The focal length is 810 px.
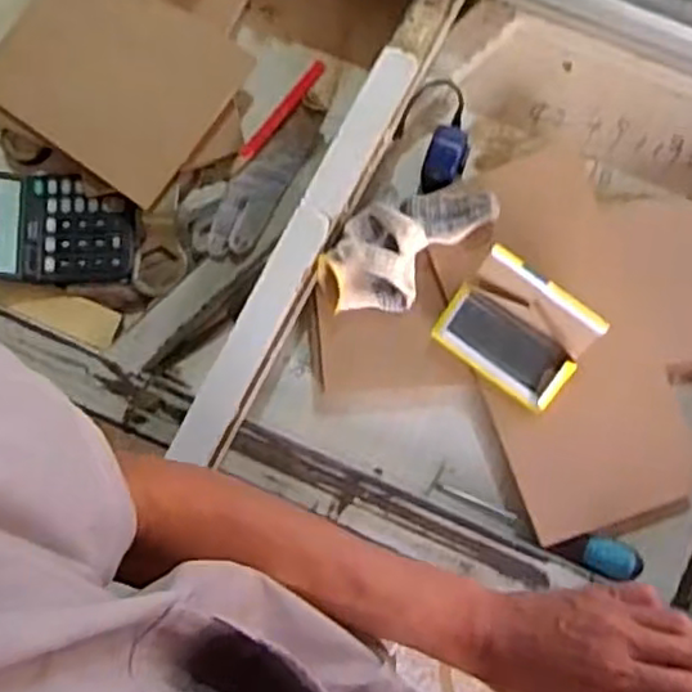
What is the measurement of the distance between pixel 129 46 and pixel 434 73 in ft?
1.04

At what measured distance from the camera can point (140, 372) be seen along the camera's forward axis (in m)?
0.81

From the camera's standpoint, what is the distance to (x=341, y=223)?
2.526 ft

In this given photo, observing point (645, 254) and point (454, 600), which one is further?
point (645, 254)

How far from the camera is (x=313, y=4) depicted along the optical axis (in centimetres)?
88.0

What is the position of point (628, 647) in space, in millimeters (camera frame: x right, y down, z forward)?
(162, 173, 462)

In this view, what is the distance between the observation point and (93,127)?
841 millimetres

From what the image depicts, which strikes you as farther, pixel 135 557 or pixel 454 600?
pixel 454 600

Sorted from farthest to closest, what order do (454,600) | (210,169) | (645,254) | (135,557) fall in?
(210,169)
(645,254)
(454,600)
(135,557)

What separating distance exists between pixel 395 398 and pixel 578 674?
387 mm

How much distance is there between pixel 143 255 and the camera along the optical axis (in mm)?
847

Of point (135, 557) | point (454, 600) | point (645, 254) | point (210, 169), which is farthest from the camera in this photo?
point (210, 169)

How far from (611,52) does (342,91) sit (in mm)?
277

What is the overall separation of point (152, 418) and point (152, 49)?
381 mm

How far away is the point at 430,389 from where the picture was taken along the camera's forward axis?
81.3 cm

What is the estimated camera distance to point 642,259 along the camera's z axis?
78.5cm

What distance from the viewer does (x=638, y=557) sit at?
77.6 cm

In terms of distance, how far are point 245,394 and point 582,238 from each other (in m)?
0.36

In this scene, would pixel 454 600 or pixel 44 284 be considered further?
pixel 44 284

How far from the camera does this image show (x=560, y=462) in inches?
30.64

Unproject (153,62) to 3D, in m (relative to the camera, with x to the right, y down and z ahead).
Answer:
(-0.199, -0.293, 0.840)

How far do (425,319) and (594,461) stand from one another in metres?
0.21

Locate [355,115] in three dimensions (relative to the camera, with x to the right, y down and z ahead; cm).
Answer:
(0.9, -22.0, 77.1)
